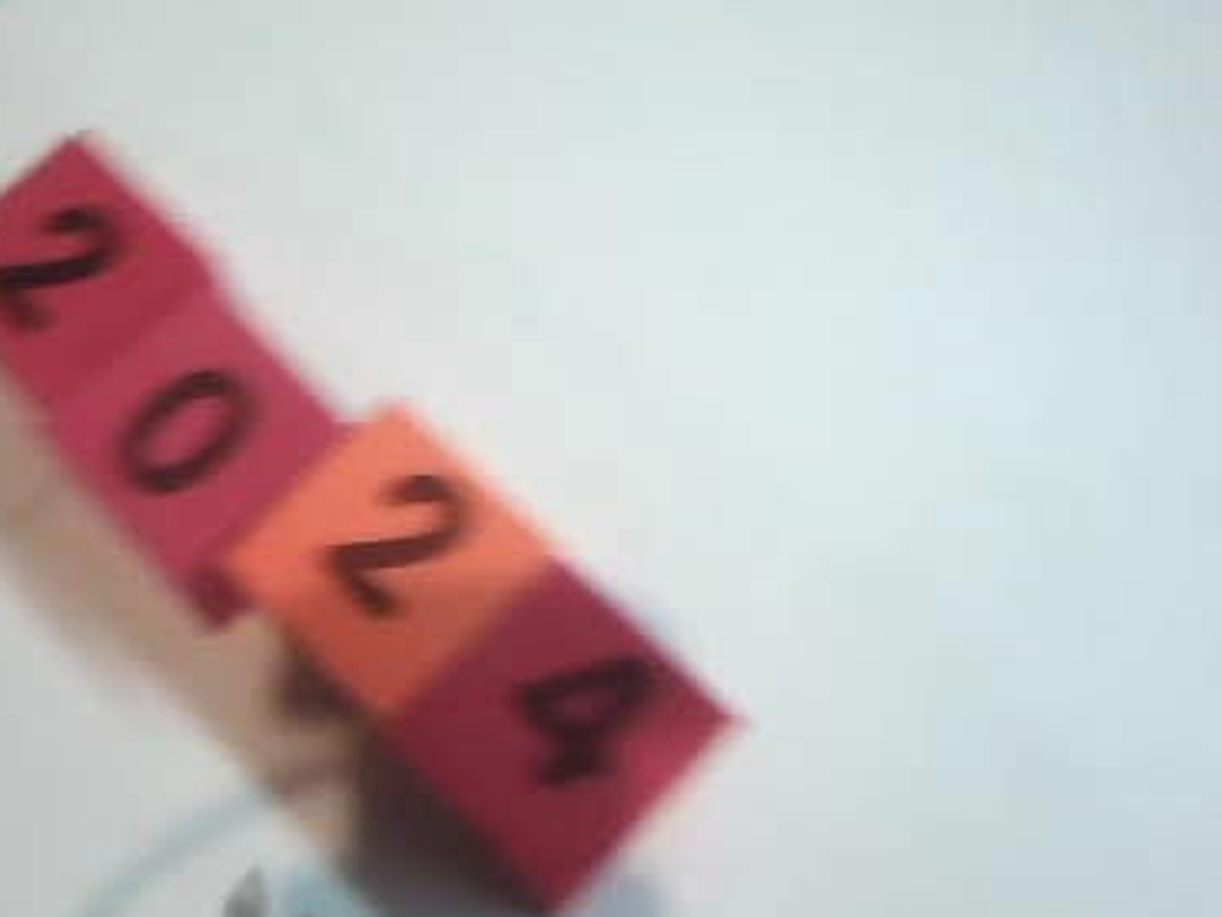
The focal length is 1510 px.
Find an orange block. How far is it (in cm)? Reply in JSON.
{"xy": [386, 553], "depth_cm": 30.9}
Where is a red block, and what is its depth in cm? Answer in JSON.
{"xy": [556, 729], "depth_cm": 29.6}
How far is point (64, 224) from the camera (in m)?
0.34
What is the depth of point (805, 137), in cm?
39.3
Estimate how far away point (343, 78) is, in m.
0.41
